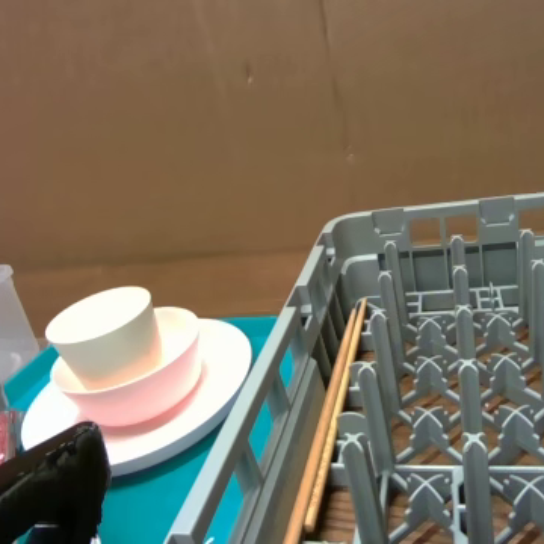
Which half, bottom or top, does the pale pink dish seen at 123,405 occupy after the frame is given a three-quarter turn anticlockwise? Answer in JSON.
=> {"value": "top"}
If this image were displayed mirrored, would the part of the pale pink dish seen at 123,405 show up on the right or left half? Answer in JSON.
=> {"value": "right"}
